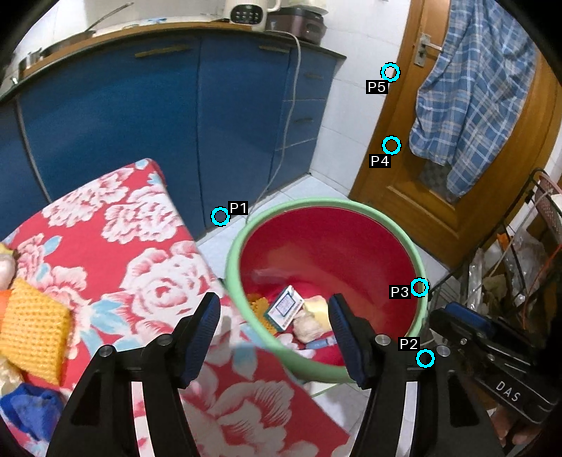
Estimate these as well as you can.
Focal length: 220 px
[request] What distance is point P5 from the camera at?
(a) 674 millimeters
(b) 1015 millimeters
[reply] (a) 674 millimeters
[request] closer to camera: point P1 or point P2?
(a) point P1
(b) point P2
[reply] (b) point P2
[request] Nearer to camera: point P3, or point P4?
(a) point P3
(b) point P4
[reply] (a) point P3
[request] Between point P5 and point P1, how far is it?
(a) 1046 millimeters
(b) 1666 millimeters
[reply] (a) 1046 millimeters
